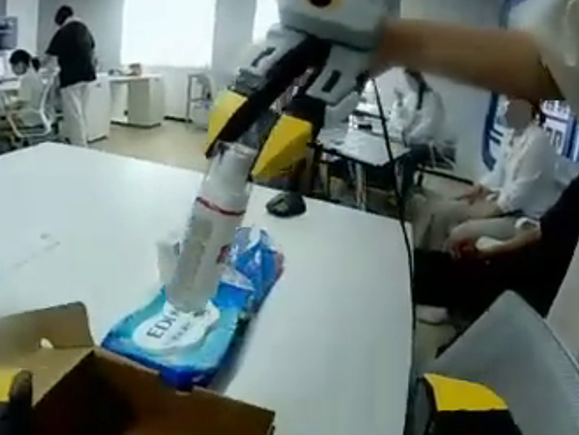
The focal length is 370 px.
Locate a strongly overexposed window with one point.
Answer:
(169,9)

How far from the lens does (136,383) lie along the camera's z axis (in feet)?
0.819

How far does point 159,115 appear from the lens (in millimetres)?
4563

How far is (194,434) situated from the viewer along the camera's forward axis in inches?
10.25

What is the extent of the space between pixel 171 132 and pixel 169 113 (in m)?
0.659

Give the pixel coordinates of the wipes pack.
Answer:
[205, 316]

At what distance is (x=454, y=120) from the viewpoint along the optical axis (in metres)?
3.881

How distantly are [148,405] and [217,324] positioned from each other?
132mm

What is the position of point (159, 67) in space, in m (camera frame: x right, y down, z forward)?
(-1.708, -2.040, 4.506)

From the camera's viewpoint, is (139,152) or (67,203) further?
(139,152)

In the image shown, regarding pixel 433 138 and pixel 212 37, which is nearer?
pixel 433 138

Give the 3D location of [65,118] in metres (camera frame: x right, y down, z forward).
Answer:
(-2.043, -0.925, 2.898)

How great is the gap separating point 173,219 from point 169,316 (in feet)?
1.085

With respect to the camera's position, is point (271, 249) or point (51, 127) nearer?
point (271, 249)

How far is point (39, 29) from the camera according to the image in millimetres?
4530

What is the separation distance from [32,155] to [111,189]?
41.4cm

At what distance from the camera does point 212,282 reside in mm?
230

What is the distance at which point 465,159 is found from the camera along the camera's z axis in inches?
156.41

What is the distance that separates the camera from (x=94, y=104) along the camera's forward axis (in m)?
3.338
